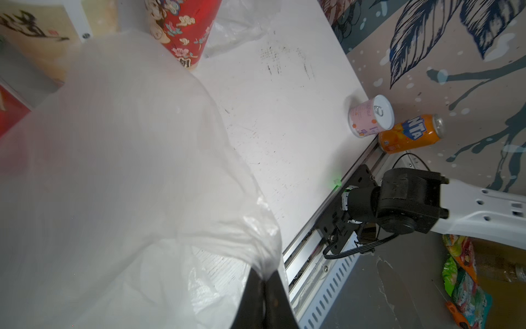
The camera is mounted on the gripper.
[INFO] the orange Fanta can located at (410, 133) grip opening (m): 0.064
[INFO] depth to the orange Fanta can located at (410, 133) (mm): 414
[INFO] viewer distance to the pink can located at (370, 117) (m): 0.396
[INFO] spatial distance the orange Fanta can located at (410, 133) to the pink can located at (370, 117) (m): 0.106
